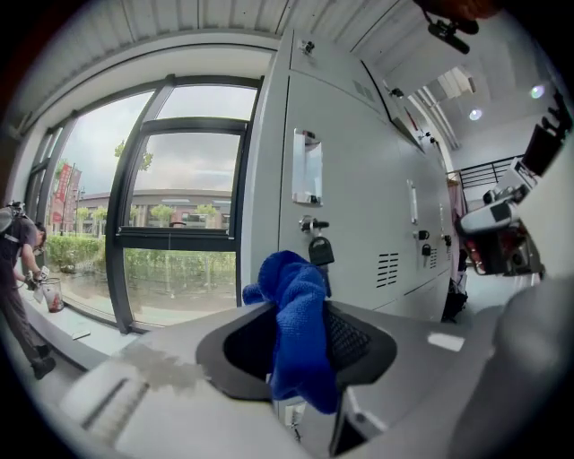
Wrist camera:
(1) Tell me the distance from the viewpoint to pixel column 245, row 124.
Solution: Depth: 80.4 centimetres.
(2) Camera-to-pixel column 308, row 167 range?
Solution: Somewhere near 16.7 centimetres.
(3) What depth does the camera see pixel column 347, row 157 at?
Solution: Close to 19.1 centimetres.
